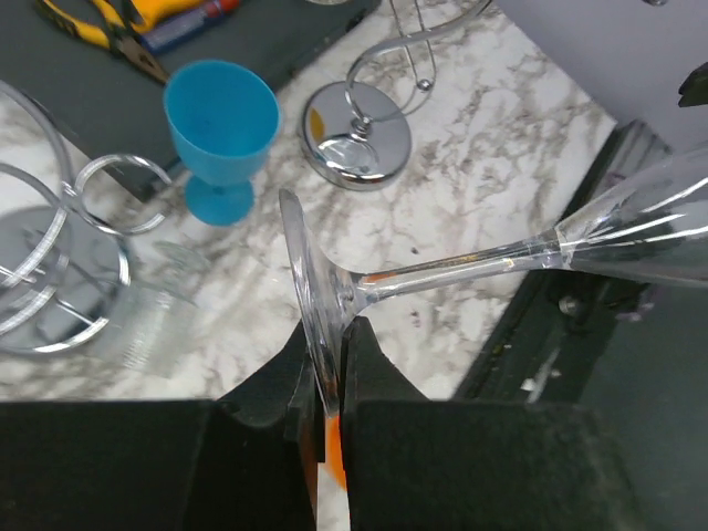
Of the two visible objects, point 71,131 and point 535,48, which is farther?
point 535,48

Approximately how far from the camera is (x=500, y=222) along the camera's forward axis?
59.7 centimetres

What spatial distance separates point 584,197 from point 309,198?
43.3 centimetres

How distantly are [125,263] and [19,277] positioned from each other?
8.3cm

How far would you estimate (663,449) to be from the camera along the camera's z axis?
0.580 meters

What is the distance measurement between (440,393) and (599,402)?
9.21 inches

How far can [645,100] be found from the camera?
2.336 feet

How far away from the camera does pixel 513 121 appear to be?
0.656 meters

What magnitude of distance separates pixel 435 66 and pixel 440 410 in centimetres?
67.2

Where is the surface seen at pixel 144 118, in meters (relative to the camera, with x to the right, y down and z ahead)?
(-0.214, -0.153, 0.432)

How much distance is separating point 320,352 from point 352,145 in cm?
45.9

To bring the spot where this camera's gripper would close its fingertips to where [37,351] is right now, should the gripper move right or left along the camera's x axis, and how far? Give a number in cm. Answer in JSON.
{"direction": "left", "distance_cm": 27.3}

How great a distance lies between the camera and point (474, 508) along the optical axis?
0.096 ft

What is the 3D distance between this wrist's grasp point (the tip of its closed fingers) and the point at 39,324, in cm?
35.9

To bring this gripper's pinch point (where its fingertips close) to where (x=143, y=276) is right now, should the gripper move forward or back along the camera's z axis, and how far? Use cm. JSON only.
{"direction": "forward", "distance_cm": 28.6}

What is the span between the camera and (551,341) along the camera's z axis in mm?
571

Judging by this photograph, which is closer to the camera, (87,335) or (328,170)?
(87,335)

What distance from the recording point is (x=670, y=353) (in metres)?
0.631

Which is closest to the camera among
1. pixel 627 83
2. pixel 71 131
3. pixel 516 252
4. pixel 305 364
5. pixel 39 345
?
pixel 305 364

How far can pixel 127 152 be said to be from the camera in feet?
1.373

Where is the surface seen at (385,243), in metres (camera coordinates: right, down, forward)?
(0.034, -0.033, 0.531)

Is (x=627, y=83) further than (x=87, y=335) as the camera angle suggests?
Yes

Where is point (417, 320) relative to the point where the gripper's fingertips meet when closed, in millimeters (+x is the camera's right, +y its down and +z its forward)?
(78, 40, 370)

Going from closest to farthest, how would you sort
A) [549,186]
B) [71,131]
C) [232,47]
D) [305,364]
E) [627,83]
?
1. [305,364]
2. [71,131]
3. [232,47]
4. [549,186]
5. [627,83]

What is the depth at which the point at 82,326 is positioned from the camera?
0.389m

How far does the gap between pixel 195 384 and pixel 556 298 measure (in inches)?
18.43

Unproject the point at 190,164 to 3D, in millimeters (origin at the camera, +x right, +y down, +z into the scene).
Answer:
(-133, -85, 345)
